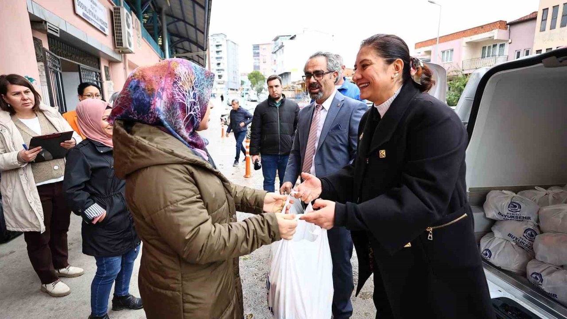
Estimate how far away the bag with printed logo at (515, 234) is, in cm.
237.5
